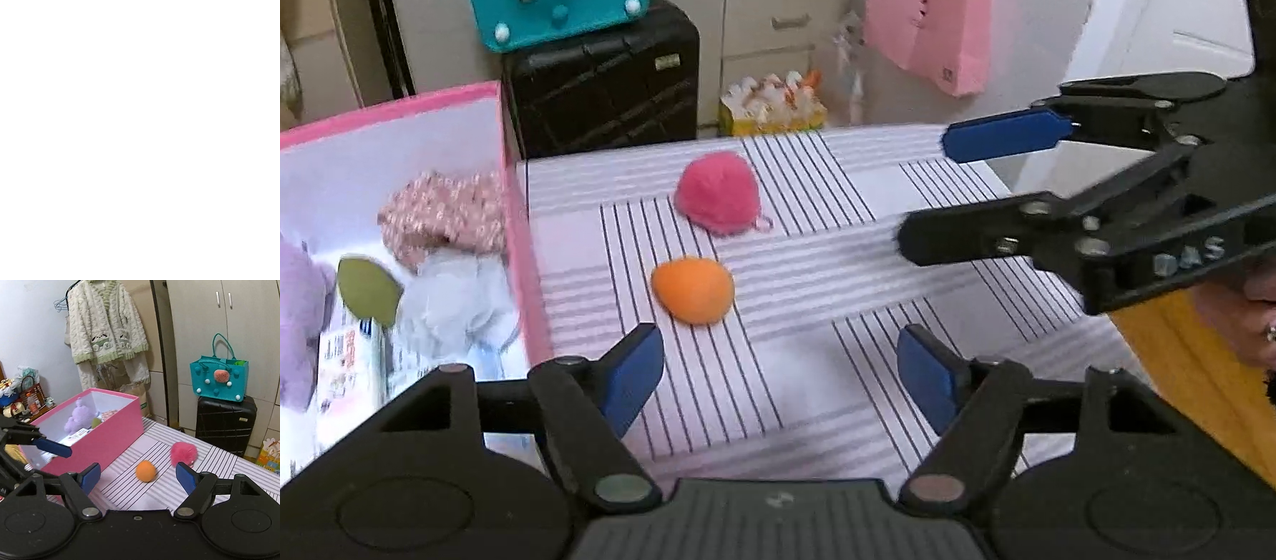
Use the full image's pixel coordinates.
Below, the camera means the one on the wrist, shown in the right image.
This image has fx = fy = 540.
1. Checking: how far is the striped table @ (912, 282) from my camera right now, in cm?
36 centimeters
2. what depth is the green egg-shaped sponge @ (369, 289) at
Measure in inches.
10 inches
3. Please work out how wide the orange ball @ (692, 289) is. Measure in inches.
2 inches
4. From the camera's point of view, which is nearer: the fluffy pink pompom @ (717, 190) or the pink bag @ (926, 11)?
the fluffy pink pompom
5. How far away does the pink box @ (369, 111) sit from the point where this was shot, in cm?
25 centimeters
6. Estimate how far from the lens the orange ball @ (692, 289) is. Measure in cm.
30 centimeters
